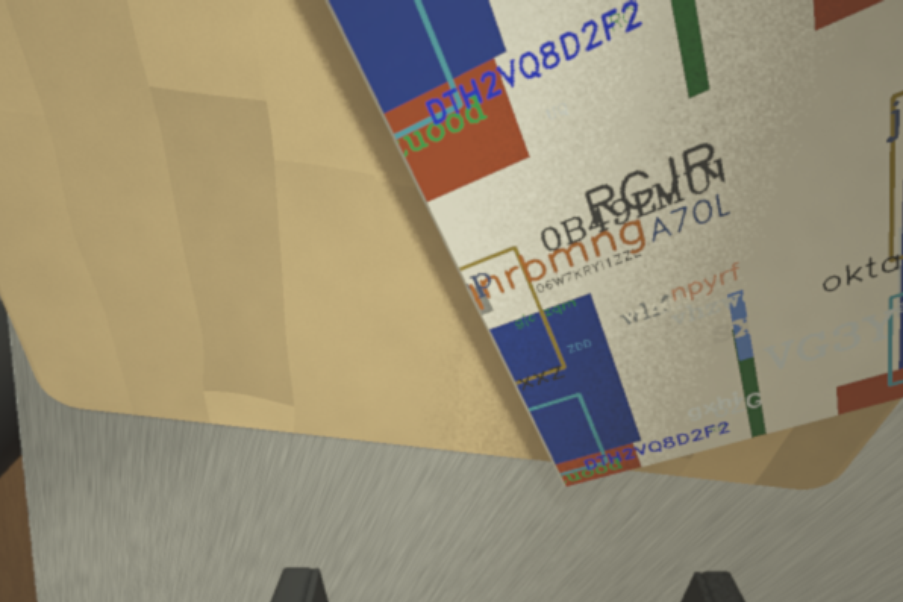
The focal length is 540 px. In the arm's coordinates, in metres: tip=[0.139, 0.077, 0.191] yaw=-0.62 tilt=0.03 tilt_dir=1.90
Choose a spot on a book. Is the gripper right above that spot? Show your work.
Book: at (678, 203)
Where the gripper would land: (495, 354)
Error right in the picture ≈ 0.050 m
Error up in the picture ≈ 0.061 m
Picture right, in the arm's axes = (cos(yaw), sin(yaw)) = (cos(-0.62), sin(-0.62)) = (0.814, -0.581)
Picture up, in the arm's axes = (-sin(yaw), cos(yaw)) = (0.581, 0.814)
Move = error right × picture right + error up × picture up = 0.050 × (0.814, -0.581) + 0.061 × (0.581, 0.814) = (0.076, 0.021) m
New position = tip + move = (0.139, 0.077) + (0.076, 0.021) = (0.215, 0.098) m
Distance to move = √(0.076² + 0.021²) = 0.079 m
Lined up (within 0.02 m)? 0.079 ≥ 0.02, so no
